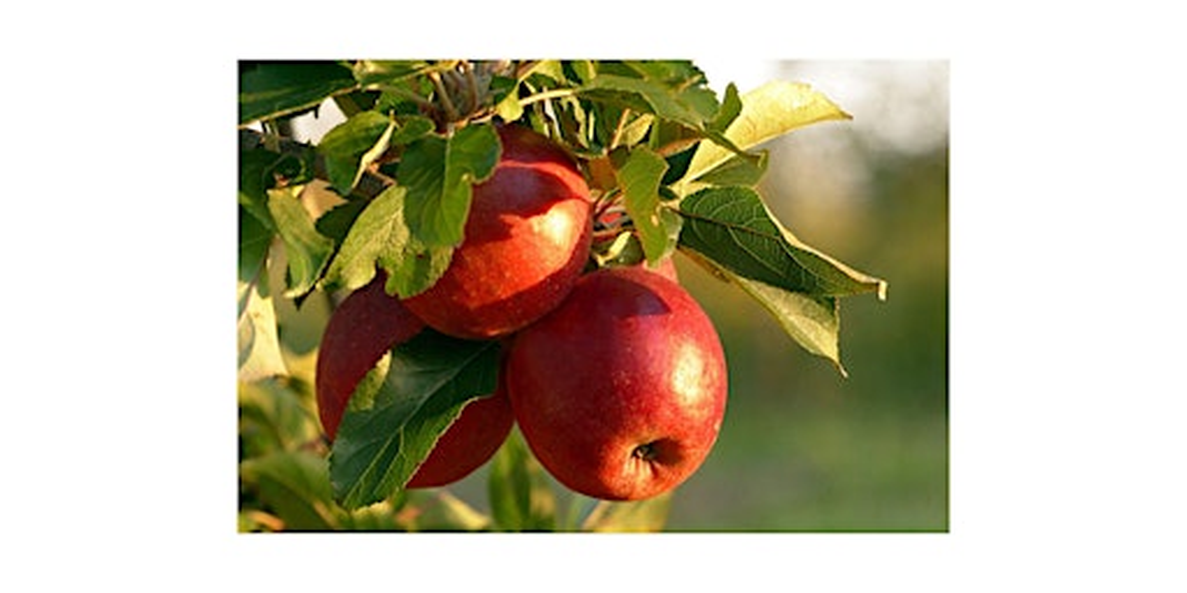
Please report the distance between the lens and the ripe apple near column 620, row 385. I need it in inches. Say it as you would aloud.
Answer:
Twenty-eight inches.
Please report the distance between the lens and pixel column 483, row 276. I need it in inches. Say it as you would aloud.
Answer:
Twenty-seven inches.
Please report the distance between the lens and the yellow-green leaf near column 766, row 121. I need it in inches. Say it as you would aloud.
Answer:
Thirty inches.
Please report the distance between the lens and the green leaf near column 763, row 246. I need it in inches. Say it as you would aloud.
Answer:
Twenty-nine inches.
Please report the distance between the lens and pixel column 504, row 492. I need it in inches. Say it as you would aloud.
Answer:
Forty-four inches.
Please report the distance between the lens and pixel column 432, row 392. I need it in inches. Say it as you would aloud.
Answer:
Twenty-eight inches.
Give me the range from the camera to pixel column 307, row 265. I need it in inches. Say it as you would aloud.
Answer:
Twenty-six inches.
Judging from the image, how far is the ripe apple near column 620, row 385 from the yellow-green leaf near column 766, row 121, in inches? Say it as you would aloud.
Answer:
Five inches.
